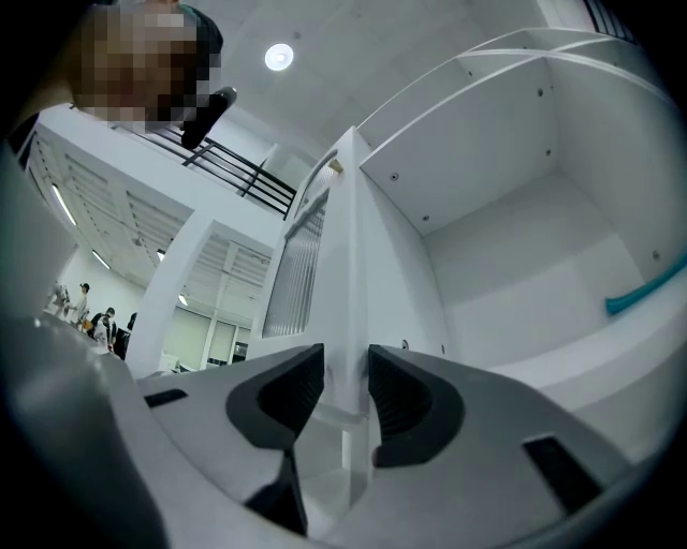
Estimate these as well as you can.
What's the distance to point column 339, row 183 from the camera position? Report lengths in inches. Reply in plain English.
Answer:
Looking through the camera, point column 339, row 183 is about 9.5 inches away.
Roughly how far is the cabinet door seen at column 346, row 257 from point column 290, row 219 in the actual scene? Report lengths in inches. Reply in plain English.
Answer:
Measured point to point, the cabinet door seen at column 346, row 257 and point column 290, row 219 are 14.7 inches apart.
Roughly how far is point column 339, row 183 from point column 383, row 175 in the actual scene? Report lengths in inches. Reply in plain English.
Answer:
The actual distance between point column 339, row 183 and point column 383, row 175 is close to 3.4 inches.
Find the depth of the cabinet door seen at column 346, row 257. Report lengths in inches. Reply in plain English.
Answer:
The camera is separated from the cabinet door seen at column 346, row 257 by 5.8 inches.
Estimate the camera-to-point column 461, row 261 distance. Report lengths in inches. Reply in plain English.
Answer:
Point column 461, row 261 appears at a camera distance of 11.6 inches.
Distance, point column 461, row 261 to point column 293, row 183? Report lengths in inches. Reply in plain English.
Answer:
The real-world distance between point column 461, row 261 and point column 293, row 183 is approximately 188.3 inches.
